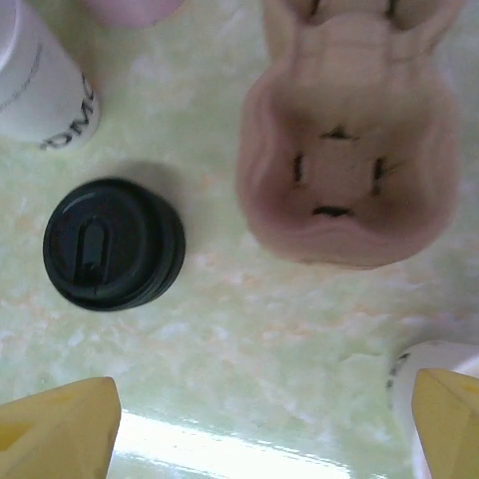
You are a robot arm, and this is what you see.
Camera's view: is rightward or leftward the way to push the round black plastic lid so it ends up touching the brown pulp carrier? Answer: rightward
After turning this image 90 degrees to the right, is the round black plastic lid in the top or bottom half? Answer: top
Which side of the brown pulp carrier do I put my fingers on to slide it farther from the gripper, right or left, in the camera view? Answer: left
